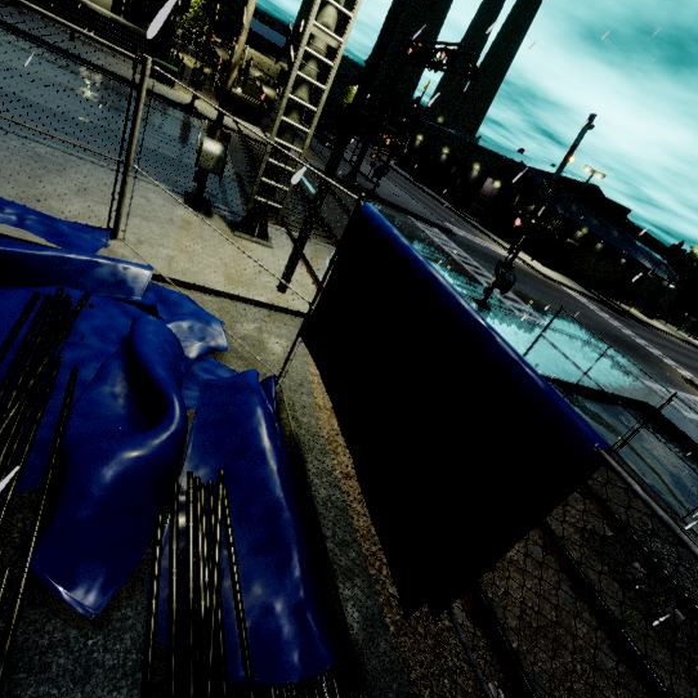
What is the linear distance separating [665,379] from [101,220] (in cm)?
2902

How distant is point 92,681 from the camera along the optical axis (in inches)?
117

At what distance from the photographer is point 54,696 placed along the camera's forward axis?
2.84 m

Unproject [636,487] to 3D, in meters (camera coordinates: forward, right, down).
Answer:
(1.96, 1.43, 0.69)

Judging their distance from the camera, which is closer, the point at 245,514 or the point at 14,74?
the point at 245,514

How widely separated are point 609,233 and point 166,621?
6218cm

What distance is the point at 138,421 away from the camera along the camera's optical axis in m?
4.86

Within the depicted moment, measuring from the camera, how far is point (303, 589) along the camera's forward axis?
391 cm

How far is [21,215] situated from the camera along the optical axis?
709 centimetres

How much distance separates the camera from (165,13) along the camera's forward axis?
1090 millimetres

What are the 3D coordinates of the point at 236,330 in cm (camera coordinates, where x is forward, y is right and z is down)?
(758, -202, -33)

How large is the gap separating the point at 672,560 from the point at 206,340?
928 centimetres

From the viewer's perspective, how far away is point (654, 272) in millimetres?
64678

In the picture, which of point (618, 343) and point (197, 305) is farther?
point (618, 343)

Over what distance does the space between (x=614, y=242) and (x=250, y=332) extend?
5743 cm

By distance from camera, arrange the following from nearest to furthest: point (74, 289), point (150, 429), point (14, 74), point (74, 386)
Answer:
1. point (150, 429)
2. point (74, 386)
3. point (74, 289)
4. point (14, 74)

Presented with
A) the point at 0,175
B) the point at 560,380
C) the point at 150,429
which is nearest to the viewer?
the point at 150,429

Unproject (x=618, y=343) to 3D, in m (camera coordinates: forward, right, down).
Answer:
(27.21, 18.39, -0.37)

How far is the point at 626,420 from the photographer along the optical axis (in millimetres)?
14653

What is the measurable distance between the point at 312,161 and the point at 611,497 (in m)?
27.2

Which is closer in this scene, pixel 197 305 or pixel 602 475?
pixel 197 305

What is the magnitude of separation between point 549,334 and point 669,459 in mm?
6932

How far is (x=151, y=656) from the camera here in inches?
121
